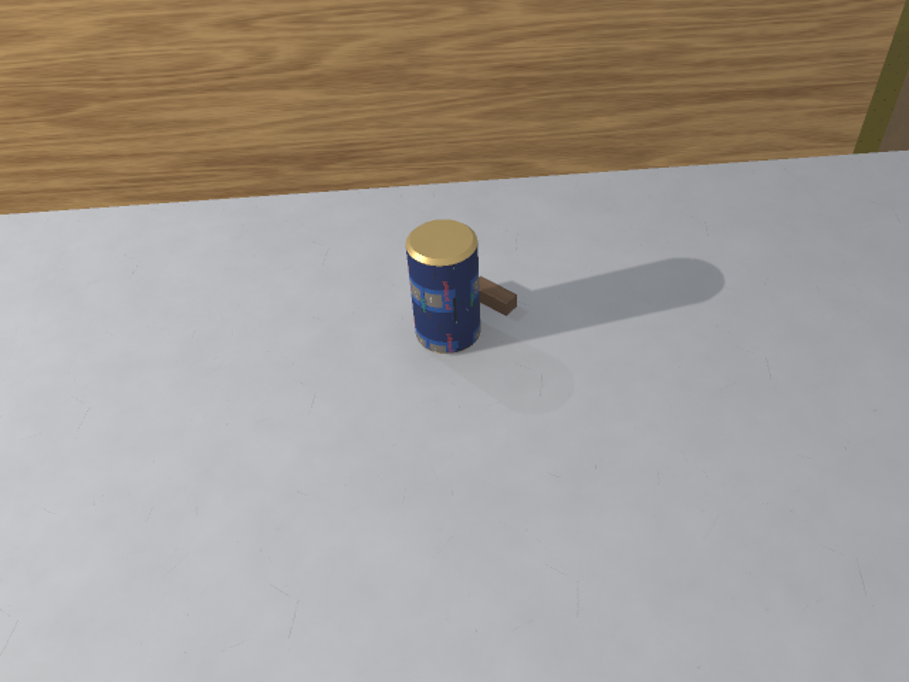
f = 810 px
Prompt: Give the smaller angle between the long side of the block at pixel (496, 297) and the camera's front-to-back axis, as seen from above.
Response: 47 deg.

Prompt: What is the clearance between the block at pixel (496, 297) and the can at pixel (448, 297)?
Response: 22 mm.

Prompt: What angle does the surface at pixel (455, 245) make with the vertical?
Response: 90 deg.

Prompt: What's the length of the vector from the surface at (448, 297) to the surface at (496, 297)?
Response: 100 mm.

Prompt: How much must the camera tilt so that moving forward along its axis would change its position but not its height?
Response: 45 deg.

